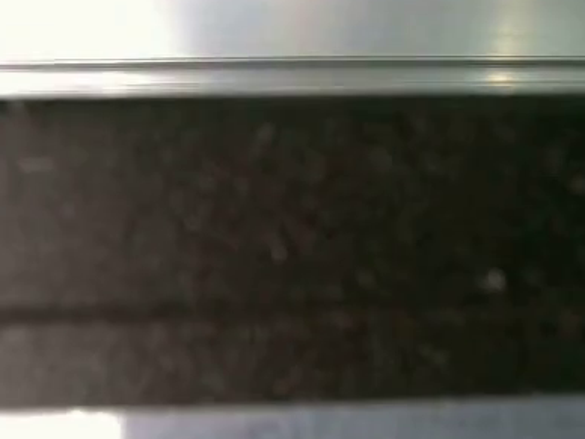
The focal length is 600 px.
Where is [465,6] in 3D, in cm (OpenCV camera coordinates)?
(6.0, -7.4, 20.5)

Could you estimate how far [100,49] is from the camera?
0.204 meters

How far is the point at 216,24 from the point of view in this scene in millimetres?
204

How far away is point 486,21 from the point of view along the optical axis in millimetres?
206

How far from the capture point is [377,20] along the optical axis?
0.205m

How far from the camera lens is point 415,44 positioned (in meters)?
0.207

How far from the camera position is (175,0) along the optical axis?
20.3cm

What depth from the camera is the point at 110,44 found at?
0.204 m

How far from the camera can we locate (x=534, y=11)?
0.675 ft

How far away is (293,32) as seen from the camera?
20.5 centimetres
